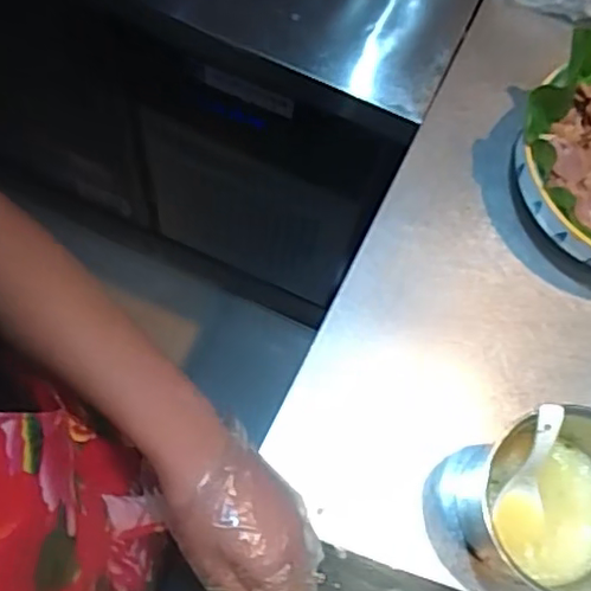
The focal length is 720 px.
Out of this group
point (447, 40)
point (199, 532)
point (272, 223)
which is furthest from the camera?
point (272, 223)

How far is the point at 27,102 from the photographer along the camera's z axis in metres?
1.056

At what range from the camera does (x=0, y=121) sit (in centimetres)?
111.9

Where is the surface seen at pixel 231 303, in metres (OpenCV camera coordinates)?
(-0.130, 0.018, 1.436)

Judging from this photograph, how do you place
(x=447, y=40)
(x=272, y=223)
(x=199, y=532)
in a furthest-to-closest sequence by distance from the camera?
(x=272, y=223) > (x=447, y=40) > (x=199, y=532)

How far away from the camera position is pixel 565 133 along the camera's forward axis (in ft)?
2.292

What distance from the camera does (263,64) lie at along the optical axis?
0.748 meters

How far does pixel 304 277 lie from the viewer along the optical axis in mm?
1270

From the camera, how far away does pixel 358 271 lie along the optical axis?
661 mm

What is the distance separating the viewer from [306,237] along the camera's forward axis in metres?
1.129

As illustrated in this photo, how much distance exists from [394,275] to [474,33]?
1.007ft

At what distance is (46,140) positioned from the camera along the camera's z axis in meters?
1.130

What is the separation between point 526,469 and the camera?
0.559 m

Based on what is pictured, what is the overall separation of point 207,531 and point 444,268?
0.370 m

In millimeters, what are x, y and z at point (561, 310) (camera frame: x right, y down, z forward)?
(249, 15, 681)

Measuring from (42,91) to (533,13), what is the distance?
25.87 inches

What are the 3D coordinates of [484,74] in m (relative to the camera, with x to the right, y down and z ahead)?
(0.199, -0.233, 0.777)

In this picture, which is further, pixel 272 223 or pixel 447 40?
pixel 272 223

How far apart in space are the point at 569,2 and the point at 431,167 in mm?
241

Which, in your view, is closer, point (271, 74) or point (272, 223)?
point (271, 74)

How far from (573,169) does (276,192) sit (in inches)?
17.99

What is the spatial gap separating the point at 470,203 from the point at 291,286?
642mm

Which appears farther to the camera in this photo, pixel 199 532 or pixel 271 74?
pixel 271 74
